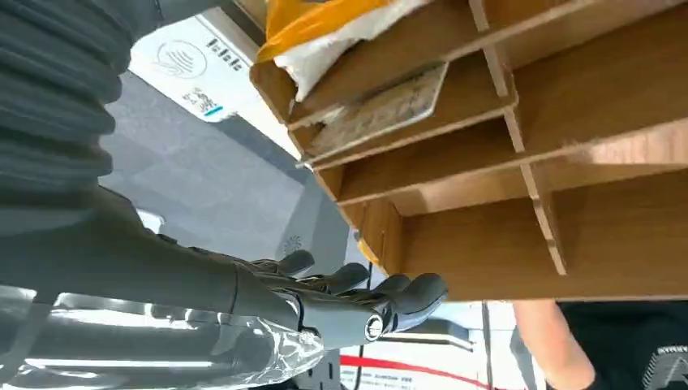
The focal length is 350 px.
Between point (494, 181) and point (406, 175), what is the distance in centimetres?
6.9

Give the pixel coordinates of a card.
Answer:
[380, 112]

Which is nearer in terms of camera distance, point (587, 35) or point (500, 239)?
point (587, 35)

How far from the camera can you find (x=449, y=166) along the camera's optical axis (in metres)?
0.168

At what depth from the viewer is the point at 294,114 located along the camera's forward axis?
17.4 cm

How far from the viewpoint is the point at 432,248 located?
0.238 m

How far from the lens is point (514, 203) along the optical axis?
8.65 inches

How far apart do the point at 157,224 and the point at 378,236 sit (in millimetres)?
2879

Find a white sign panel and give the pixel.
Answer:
[191, 77]

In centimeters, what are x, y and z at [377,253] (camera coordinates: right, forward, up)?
(2.1, 22.5, -3.6)

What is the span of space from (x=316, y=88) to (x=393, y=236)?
0.390 ft

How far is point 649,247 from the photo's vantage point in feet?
0.560

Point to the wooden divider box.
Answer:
(519, 138)

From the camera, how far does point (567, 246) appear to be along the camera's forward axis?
0.191 metres

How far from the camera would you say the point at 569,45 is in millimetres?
160

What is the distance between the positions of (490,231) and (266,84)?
15.9 cm

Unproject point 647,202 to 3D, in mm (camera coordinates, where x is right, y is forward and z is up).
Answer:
(157, 180, -3)

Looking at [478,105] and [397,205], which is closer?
[478,105]

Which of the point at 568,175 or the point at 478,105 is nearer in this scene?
the point at 478,105

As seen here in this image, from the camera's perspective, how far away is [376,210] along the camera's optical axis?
23.2 centimetres
